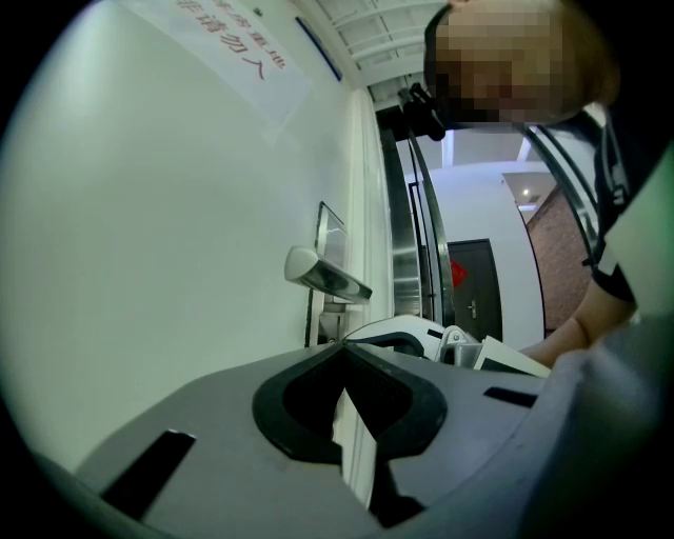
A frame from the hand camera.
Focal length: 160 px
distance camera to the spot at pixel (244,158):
11.4 centimeters
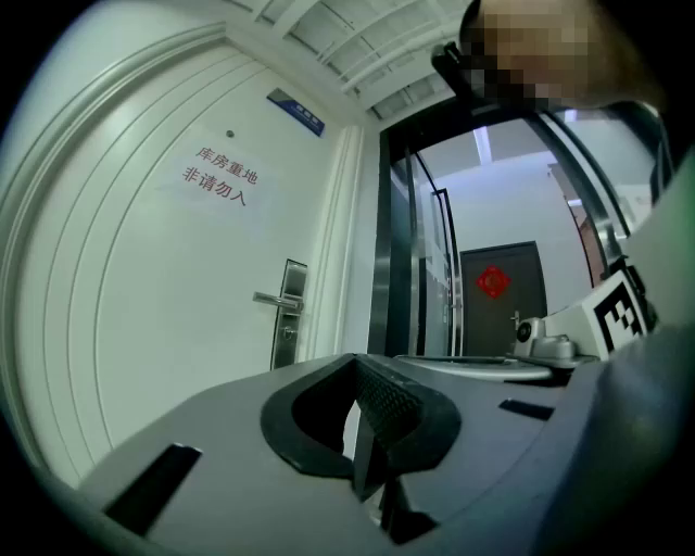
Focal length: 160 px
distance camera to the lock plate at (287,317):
42.5 centimeters
